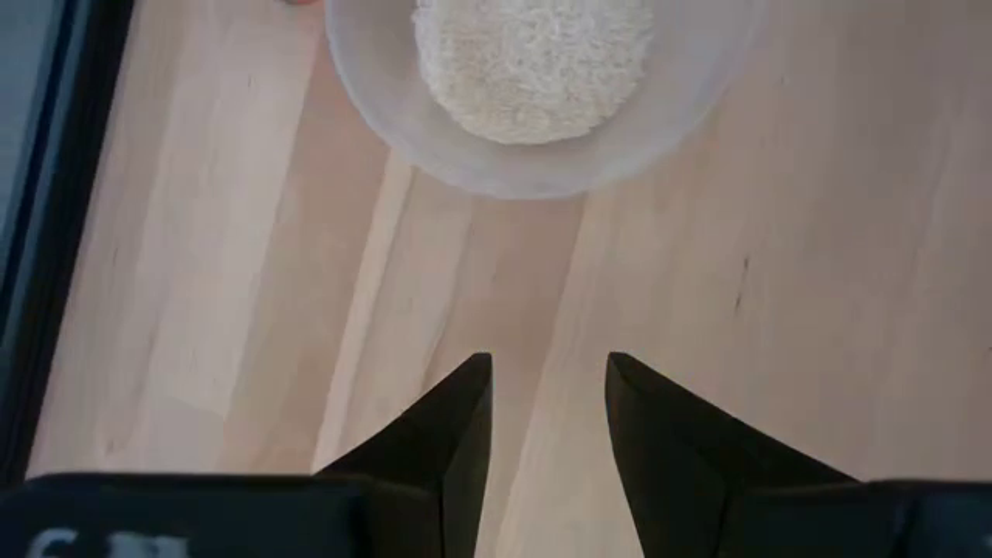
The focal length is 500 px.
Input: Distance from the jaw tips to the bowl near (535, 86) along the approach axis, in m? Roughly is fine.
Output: 0.13 meters
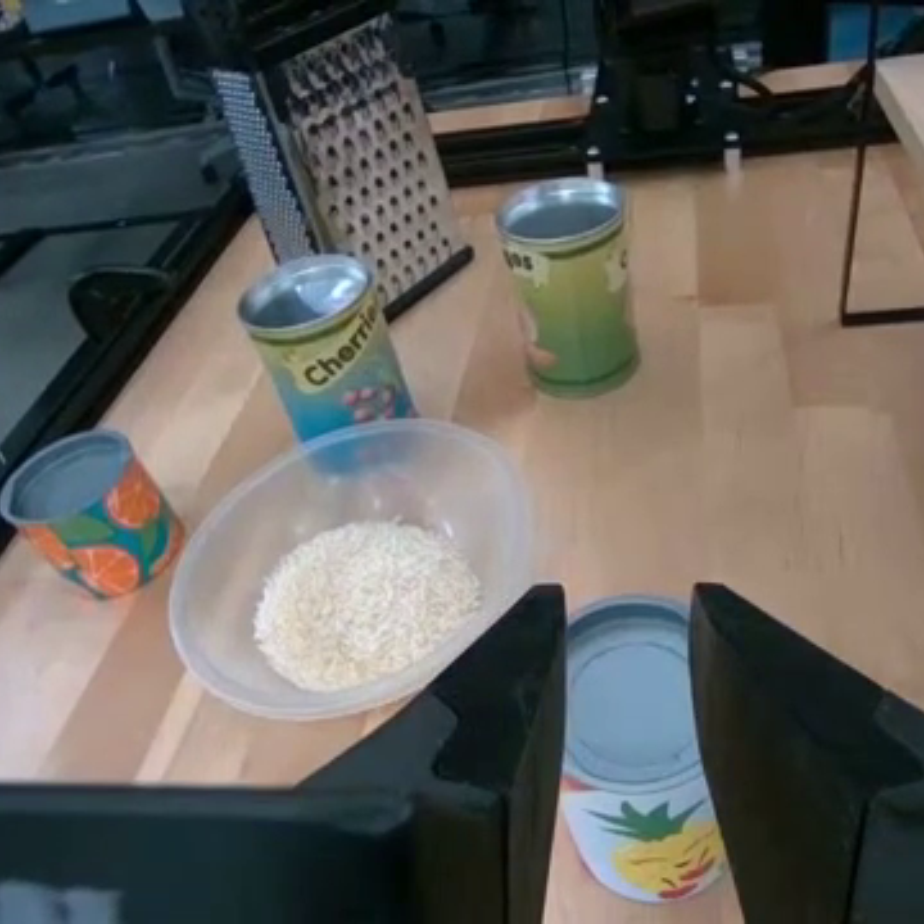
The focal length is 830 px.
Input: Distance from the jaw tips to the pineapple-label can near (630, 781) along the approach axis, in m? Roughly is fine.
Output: 0.09 meters
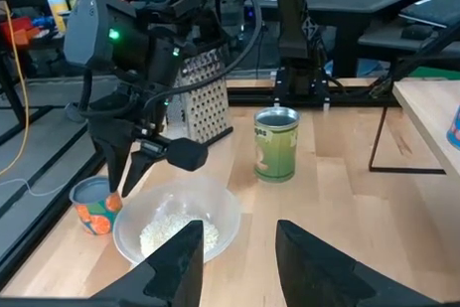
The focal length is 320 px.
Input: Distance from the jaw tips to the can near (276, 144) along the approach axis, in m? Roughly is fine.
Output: 0.36 meters
